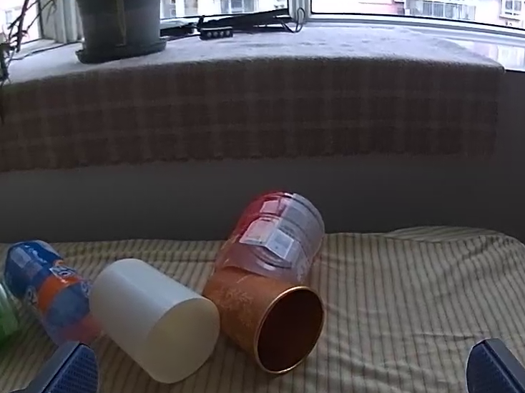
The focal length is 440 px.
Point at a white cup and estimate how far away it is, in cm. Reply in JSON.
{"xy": [170, 328], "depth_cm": 30.0}
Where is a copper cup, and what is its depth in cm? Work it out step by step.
Position in the image: (290, 319)
Edge pixels: (221, 268), (311, 350)
Apparent size = √((311 − 221)² + (350 − 268)²) = 122 px
Physical size ≈ 10.0 cm
Distance = focal length × physical size ÷ apparent size = 440 × 10.0 ÷ 122 = 36.1 cm
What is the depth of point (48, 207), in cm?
59.1
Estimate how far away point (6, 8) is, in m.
0.899
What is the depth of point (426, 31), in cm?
116.1
